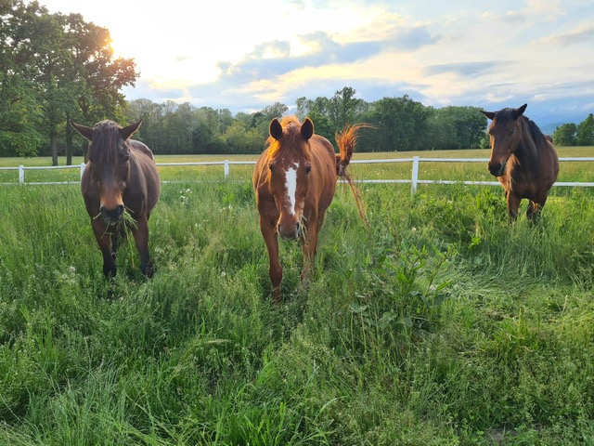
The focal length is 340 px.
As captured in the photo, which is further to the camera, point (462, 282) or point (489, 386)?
point (462, 282)

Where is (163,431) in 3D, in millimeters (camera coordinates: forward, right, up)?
(2080, -824, -1290)

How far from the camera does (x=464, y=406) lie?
222 cm

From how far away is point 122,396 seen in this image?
2145 millimetres

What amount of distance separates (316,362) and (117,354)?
1.57 meters

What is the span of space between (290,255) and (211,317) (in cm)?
166

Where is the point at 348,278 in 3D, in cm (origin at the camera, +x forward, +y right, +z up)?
(335, 51, -55)

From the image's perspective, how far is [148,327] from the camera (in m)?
3.05

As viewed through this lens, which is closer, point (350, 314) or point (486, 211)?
point (350, 314)

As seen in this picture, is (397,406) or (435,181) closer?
(397,406)

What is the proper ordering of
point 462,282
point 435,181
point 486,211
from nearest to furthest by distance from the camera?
point 462,282 < point 486,211 < point 435,181

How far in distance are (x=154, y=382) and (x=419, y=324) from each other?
7.23 ft

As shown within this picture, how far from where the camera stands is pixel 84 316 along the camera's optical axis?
3.12 meters

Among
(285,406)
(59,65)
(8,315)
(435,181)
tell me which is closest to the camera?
(285,406)

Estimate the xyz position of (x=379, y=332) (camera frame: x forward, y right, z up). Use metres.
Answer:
(2.87, 0.70, -0.93)

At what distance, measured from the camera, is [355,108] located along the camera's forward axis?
209ft

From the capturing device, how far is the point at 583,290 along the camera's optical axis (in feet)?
12.1

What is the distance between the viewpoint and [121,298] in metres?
3.29

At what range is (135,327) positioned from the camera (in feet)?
9.74

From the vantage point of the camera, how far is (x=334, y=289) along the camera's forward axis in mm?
3527

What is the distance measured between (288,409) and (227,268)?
243cm

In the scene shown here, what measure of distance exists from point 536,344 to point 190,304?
3.05 m

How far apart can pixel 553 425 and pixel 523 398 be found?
19 cm
